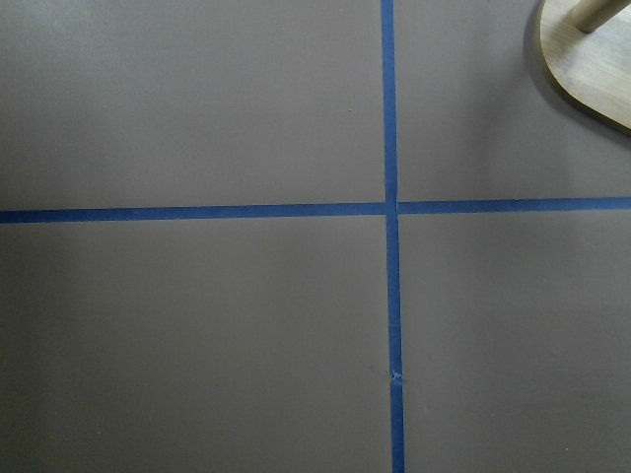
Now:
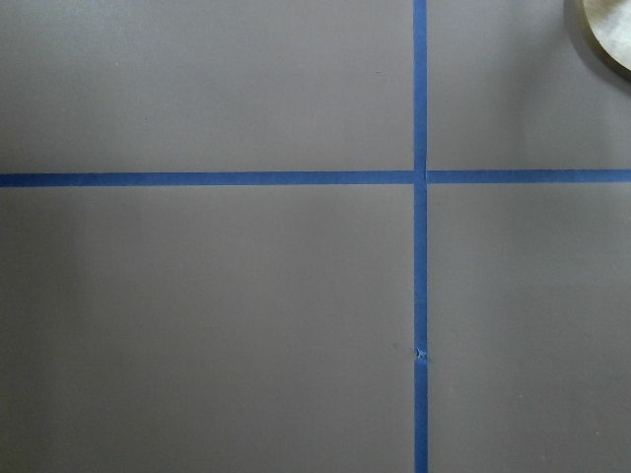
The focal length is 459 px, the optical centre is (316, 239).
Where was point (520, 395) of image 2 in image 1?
[490, 414]
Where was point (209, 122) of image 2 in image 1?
[192, 160]
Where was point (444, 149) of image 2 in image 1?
[413, 181]
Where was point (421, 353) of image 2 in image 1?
[396, 375]
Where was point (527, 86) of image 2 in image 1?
[491, 121]
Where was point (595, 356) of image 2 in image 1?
[562, 375]
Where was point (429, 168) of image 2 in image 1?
[400, 199]
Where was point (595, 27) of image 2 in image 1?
[553, 66]
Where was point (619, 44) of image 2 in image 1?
[576, 82]
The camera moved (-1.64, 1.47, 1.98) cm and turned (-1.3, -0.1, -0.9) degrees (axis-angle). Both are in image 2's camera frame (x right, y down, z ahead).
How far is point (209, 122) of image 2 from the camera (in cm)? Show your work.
In image 1: (192, 160)
Lens distortion: small
Without the rotation = (192, 160) rotated by (1.3, 0.1, 0.9) degrees = (194, 147)
Shift in y = 147 - 122 = 25 px
Pixels from centre = 147 - 239 = -92 px
Depth = (focal length * move down - pixels from centre * move ahead) / shift = (459 * 1.47 - (-92) * 1.98) / 25 = (674.73 - (-182.16)) / 25 = 856.89 / 25 = 34.3 cm
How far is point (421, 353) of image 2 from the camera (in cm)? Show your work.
In image 1: (396, 375)
Lens distortion: small
Without the rotation = (396, 375) rotated by (1.3, 0.1, 0.9) degrees = (394, 365)
Shift in x = 394 - 421 = -27 px
Pixels from centre = 394 - 316 = 78 px
Depth = (focal length * move right - pixels from centre * move ahead) / shift = (459 * (-1.64) - 78 * 1.98) / (-27) = (-752.76 - 154.44) / (-27) = -907.2 / (-27) = 33.6 cm
